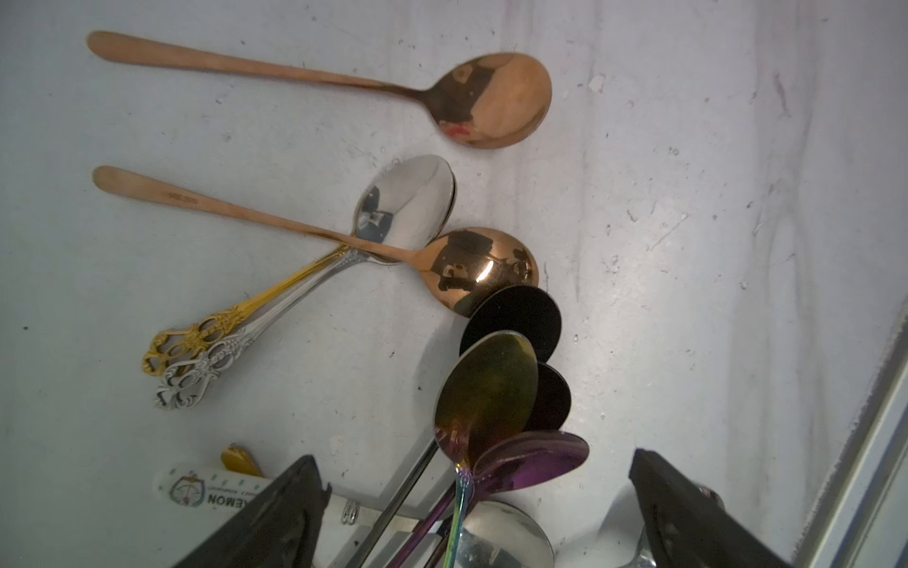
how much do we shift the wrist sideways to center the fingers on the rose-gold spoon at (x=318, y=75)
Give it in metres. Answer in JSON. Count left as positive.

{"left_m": 0.067}

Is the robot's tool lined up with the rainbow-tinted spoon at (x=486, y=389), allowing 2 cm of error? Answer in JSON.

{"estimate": true}

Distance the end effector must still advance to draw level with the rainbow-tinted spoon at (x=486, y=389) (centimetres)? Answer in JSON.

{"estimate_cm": 3.2}

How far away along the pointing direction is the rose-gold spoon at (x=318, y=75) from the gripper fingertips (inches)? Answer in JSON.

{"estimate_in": 4.1}

